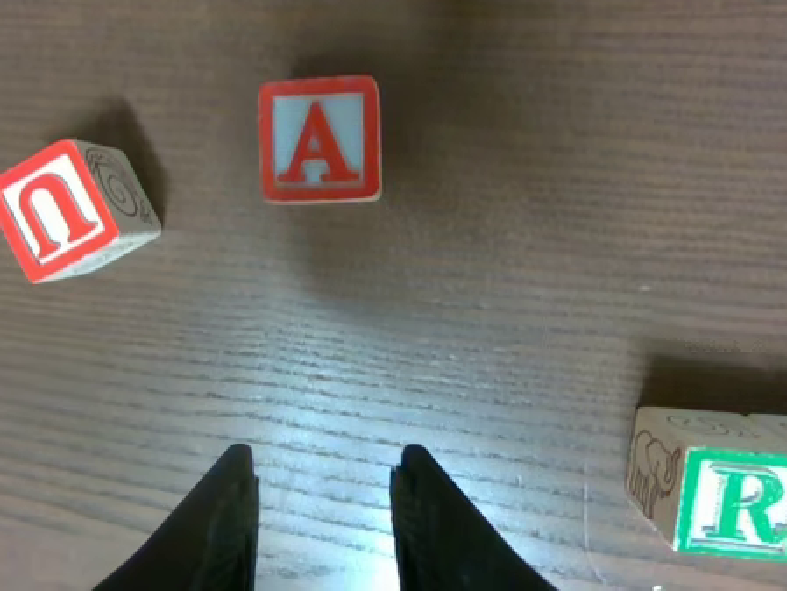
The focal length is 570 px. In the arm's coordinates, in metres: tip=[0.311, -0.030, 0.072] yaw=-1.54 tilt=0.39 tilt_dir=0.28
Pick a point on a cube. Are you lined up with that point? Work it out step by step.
Cube: pixel (319, 139)
Where the gripper would land: (343, 362)
Error right in the image ≈ -0.005 m
Error up in the image ≈ 0.064 m
Image right, in the arm's axes = (cos(yaw), sin(yaw)) = (cos(-1.54), sin(-1.54)) = (0.031, -1.000)
Image up, in the arm's axes = (-sin(yaw), cos(yaw)) = (1.000, 0.031)
Move = error right × image right + error up × image up = -0.005 × (0.031, -1.000) + 0.064 × (1.000, 0.031) = (0.064, 0.007) m
New position = tip + move = (0.311, -0.030) + (0.064, 0.007) = (0.375, -0.023) m
Distance to move = √(0.064² + 0.007²) = 0.064 m
Lined up (within 0.02 m)? 0.064 ≥ 0.02, so no
